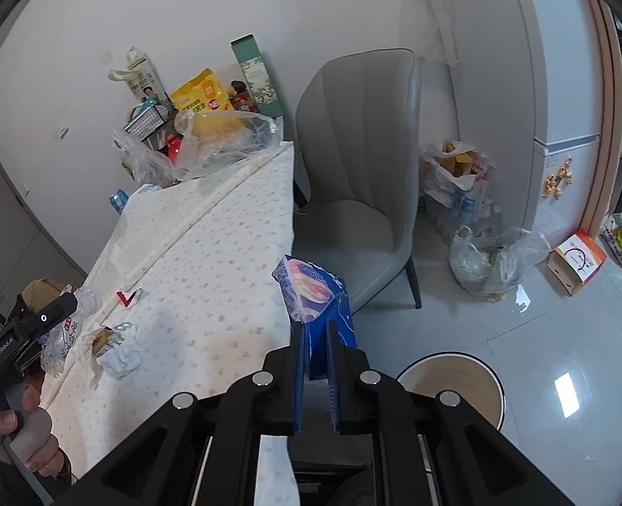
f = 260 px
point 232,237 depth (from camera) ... 38.0 cm
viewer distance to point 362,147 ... 68.8 cm
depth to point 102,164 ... 97.6 cm
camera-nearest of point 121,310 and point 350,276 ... Point 121,310
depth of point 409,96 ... 41.9 cm
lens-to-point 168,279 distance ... 37.5 cm
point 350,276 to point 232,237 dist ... 34.0 cm
